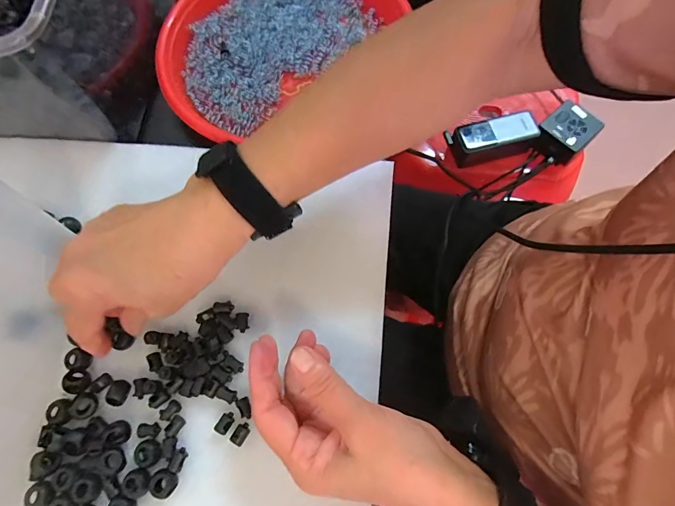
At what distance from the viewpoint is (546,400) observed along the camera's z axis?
11.51 inches

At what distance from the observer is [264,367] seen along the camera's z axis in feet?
0.829

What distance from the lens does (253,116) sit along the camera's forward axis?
369 millimetres

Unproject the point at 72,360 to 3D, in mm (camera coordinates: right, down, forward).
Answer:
(-195, 79, 293)

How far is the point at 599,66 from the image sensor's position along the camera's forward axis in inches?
8.12

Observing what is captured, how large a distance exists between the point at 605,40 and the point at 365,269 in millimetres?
203

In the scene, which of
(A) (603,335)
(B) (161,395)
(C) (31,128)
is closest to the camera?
(A) (603,335)

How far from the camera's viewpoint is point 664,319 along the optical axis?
0.211 m

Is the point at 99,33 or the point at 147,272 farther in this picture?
the point at 99,33

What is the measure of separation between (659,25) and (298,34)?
0.303 m

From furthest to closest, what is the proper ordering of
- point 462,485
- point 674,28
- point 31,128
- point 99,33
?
point 31,128 → point 99,33 → point 462,485 → point 674,28

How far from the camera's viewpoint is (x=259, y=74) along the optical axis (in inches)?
14.92

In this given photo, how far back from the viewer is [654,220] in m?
0.226

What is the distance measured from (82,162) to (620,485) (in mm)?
444

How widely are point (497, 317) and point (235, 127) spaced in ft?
0.946

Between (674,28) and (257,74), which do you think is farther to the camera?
(257,74)

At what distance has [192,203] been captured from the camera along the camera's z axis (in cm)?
21.8

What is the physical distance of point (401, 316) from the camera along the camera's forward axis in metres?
0.840

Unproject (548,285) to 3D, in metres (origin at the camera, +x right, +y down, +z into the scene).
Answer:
(0.161, 0.025, 0.304)

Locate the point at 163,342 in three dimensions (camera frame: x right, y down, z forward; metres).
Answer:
(-0.130, 0.067, 0.298)

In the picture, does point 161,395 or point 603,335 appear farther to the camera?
point 161,395

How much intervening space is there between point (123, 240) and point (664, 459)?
0.301 meters
